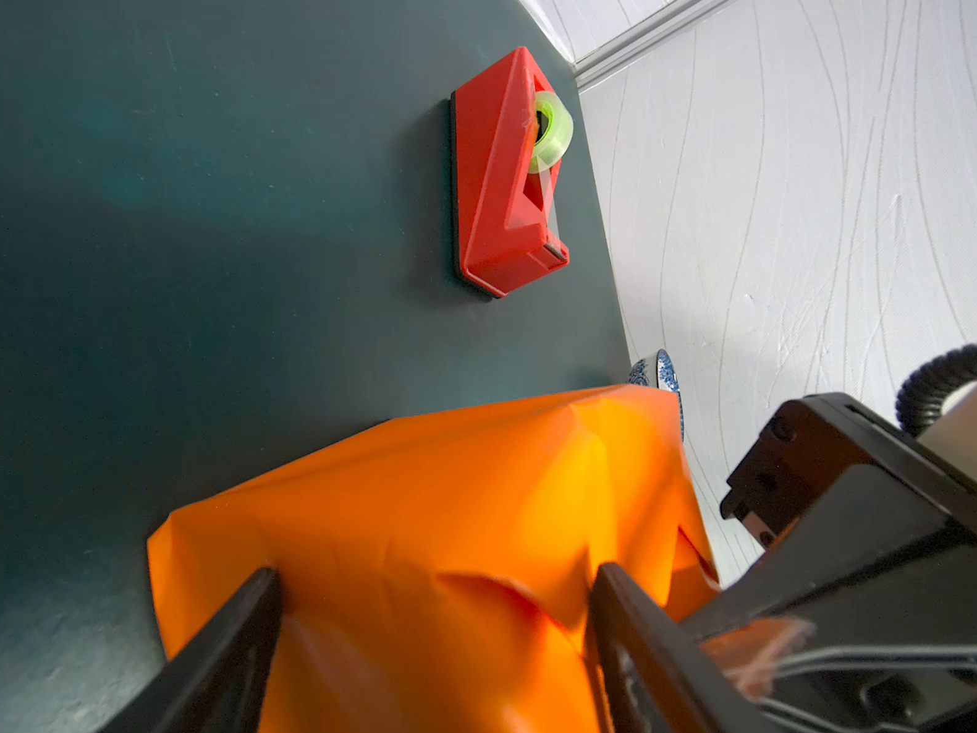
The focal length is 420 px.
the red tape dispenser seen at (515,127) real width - 7.5 centimeters.
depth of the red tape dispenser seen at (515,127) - 29.0 centimeters.
